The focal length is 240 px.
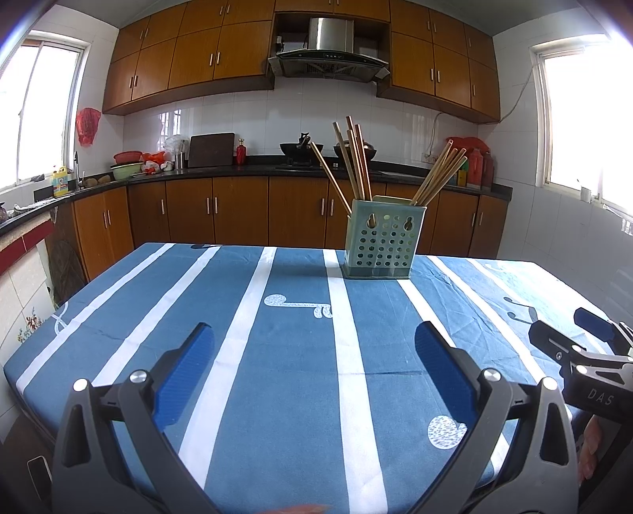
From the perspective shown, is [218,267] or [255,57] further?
[255,57]

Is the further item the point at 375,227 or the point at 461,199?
the point at 461,199

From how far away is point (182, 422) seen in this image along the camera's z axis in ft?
0.490

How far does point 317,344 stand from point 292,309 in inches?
3.05

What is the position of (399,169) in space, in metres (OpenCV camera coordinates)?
(0.733, -0.780, 1.950)

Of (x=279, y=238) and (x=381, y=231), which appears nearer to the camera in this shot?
(x=381, y=231)

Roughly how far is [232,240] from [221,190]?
342 millimetres

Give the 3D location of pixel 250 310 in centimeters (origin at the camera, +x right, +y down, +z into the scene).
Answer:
(-9.0, 7.1, 32.0)

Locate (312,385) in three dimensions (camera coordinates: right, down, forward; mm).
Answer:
(-3, 123, 211)

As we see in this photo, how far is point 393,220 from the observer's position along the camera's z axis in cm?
38.7

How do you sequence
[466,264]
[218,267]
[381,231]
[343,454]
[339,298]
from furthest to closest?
[466,264] > [218,267] > [381,231] > [339,298] > [343,454]

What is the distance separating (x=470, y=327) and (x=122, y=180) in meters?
2.077

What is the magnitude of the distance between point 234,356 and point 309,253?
1.037 feet

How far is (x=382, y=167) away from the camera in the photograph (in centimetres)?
194.6

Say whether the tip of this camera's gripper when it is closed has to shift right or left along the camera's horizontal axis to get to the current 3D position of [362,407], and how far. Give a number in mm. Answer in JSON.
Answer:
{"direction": "right", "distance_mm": 42}

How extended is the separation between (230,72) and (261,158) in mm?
782

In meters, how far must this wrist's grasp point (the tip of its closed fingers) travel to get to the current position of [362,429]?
0.122

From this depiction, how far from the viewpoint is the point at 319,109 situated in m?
1.750

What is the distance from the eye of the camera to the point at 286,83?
165.1 centimetres

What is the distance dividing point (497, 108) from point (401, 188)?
1374mm

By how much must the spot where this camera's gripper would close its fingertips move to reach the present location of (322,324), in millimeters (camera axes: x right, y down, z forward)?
(8, 50, 173)

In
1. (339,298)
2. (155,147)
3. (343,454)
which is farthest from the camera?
(155,147)

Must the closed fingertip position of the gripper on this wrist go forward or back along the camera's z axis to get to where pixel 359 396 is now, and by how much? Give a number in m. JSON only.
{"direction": "forward", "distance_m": 0.070}

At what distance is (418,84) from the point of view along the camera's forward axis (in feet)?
4.462

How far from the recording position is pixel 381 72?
1.391 metres

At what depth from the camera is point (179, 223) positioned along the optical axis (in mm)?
1494

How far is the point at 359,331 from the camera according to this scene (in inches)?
11.57
